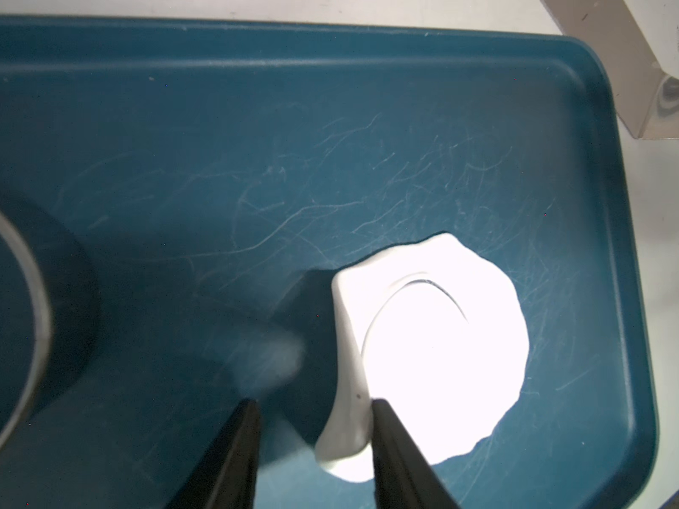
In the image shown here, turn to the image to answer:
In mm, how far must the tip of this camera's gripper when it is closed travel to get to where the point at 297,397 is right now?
22

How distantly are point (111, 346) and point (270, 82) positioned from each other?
4.18 inches

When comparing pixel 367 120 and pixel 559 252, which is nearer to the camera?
pixel 367 120

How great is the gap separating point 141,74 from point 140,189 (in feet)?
0.121

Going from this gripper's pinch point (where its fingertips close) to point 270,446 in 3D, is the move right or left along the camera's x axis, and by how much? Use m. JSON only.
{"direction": "left", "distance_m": 0.019}

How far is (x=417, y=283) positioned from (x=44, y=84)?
0.496ft

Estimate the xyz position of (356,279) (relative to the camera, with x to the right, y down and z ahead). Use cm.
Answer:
(0.7, 1.0, 12.3)

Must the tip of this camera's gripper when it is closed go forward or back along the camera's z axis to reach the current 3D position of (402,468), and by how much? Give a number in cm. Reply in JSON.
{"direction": "back", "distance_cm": 2.4}

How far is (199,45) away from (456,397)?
178 mm

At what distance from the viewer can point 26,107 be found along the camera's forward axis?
0.078 meters

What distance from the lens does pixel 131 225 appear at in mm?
90

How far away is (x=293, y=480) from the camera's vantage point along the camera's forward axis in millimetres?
113

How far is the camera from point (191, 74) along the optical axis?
98 millimetres

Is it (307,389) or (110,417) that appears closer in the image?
(110,417)

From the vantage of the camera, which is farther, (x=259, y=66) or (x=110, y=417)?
(x=259, y=66)

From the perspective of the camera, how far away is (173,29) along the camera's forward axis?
93mm

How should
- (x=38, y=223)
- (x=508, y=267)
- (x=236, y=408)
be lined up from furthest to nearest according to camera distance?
(x=508, y=267)
(x=236, y=408)
(x=38, y=223)

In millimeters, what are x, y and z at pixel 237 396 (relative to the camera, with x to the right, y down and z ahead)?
(-39, 50, 105)

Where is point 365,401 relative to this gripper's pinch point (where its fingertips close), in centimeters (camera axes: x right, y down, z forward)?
(1.6, -0.1, 0.5)

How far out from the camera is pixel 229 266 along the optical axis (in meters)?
0.103

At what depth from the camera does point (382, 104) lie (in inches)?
5.15

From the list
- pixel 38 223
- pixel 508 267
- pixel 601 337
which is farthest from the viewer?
pixel 601 337

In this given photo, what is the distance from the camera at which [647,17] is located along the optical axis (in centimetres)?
23.7

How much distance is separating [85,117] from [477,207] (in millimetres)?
169

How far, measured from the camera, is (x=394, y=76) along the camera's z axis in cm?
13.5

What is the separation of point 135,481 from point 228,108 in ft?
0.410

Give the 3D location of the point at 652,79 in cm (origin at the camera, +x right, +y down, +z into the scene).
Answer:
(24.1, -12.7, 23.9)
